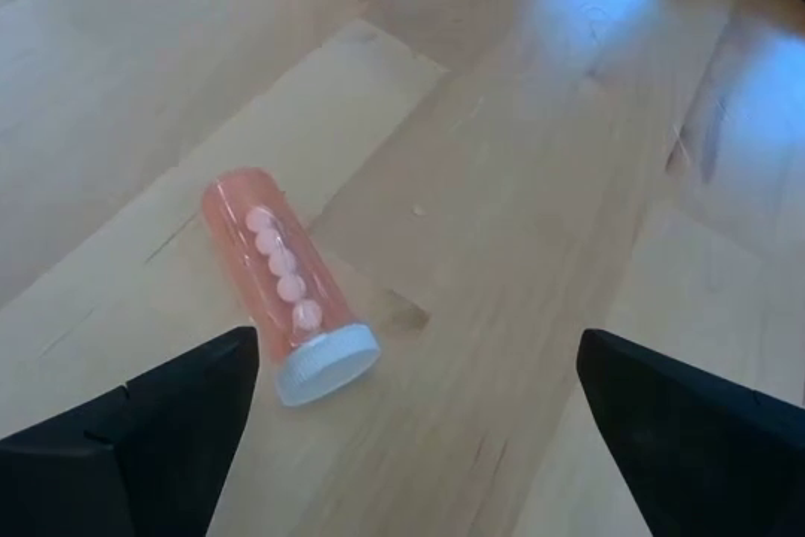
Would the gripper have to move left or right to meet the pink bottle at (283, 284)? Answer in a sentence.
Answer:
Measured against the claw, the pink bottle at (283, 284) lies left.
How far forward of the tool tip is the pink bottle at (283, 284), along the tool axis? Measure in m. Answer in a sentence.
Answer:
Projected onto the approach axis, the distance from the fingertips to the pink bottle at (283, 284) comes to 0.027m.
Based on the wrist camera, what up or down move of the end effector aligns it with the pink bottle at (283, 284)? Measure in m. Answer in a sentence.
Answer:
To bring the jaws onto the pink bottle at (283, 284) vertically in the wrist view, the gripper should travel 0.007m up.
